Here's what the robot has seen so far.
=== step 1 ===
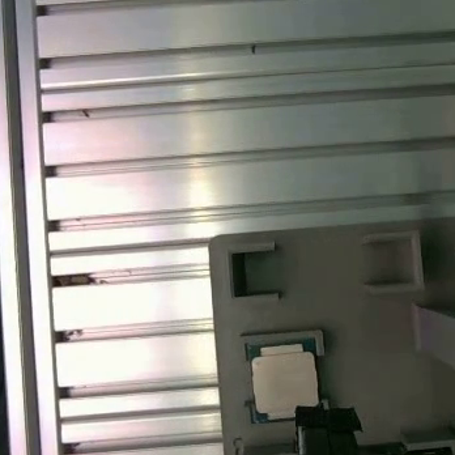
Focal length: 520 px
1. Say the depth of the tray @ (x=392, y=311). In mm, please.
Around 366 mm.
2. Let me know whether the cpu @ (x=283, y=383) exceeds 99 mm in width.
No.
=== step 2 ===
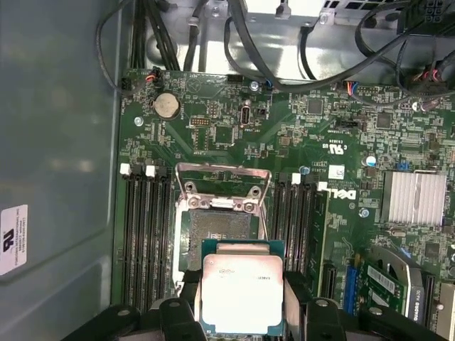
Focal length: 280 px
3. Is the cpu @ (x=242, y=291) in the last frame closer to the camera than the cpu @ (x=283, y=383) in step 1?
Yes.
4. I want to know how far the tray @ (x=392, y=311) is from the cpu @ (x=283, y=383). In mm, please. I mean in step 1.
Around 92 mm.
